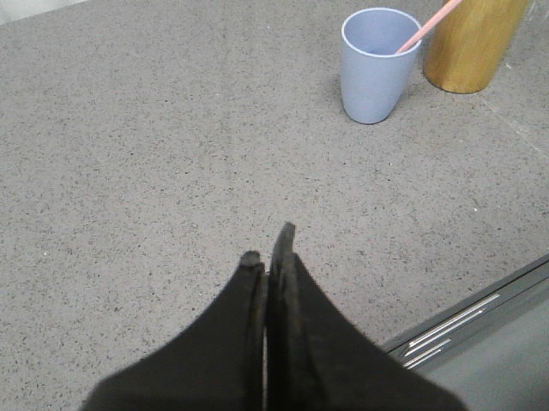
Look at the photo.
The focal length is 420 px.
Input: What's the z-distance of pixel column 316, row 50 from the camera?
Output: 0.567 metres.
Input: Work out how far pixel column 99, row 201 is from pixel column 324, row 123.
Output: 0.261 metres.
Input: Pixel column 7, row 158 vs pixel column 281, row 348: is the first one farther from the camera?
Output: Yes.
